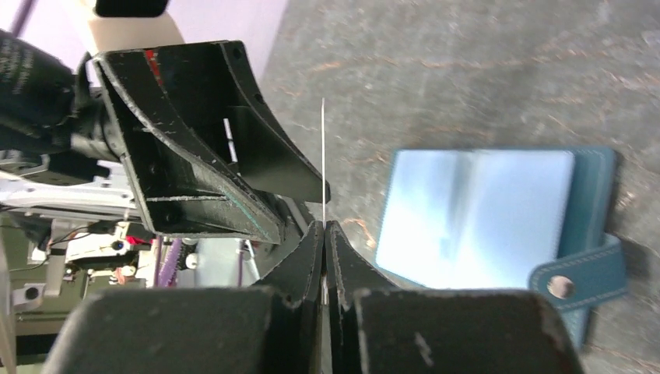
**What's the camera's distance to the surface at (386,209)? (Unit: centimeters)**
28.6

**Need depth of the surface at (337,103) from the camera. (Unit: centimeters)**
39.9

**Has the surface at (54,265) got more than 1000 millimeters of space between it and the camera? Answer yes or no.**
No.

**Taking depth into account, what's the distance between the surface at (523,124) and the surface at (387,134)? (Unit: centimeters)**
12.6

